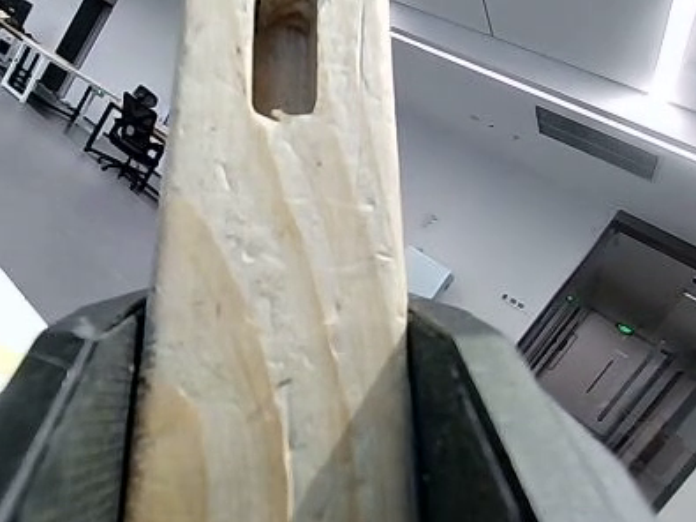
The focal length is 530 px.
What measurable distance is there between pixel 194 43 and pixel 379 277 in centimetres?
5.2

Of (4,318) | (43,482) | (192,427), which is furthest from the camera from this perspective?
(4,318)

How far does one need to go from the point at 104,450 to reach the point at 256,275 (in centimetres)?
3.3

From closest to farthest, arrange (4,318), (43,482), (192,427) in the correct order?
(43,482) → (192,427) → (4,318)

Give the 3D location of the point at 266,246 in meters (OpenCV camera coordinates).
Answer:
(-0.013, -0.002, 0.085)

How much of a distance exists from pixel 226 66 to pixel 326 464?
0.067 m

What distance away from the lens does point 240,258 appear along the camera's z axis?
0.083 m

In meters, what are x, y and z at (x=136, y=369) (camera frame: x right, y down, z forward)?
(-0.033, 0.017, 0.081)

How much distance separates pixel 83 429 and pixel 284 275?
0.118 feet

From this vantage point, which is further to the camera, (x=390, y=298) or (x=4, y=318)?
(x=4, y=318)

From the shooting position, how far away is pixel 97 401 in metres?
0.068

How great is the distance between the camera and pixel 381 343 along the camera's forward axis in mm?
84

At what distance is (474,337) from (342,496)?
0.030 metres

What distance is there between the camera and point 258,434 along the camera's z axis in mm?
76

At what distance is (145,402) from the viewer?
0.077 m

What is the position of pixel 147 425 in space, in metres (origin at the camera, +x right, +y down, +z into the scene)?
(-0.030, 0.024, 0.075)

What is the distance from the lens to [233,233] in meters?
0.084

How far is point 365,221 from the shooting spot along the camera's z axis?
89mm

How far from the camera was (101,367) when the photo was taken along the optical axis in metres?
0.070

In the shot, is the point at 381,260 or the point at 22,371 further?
the point at 381,260

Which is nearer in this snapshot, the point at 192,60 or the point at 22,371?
the point at 22,371

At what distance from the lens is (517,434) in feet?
0.210
